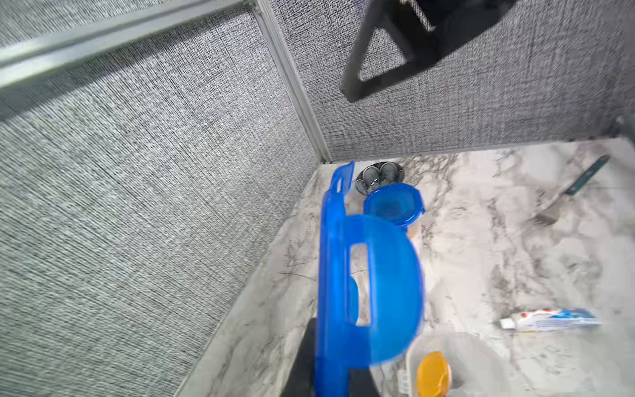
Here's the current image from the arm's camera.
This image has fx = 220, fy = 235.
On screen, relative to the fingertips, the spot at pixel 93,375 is lower.
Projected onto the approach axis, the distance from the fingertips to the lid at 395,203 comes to 8.7 inches.
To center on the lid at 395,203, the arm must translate right.
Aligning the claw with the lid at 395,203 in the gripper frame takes 4.0 inches to the right and 2.3 inches down.
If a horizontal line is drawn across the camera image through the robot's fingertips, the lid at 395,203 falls above it.
